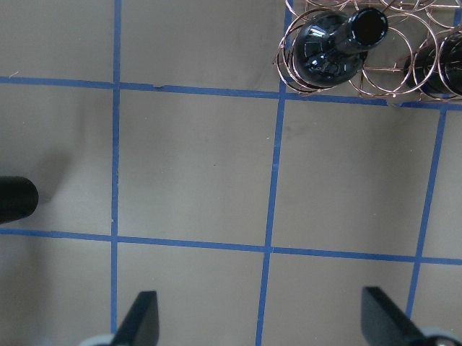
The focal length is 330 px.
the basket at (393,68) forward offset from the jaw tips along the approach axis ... 33 cm
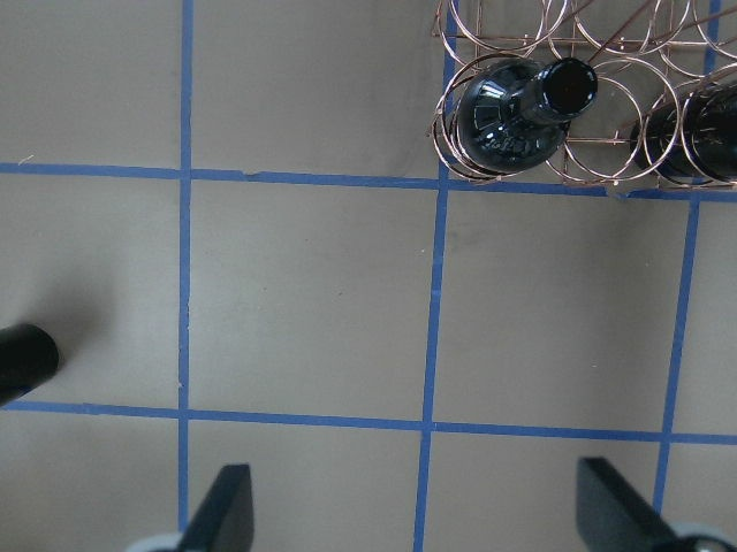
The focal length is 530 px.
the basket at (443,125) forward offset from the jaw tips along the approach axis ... 24 cm
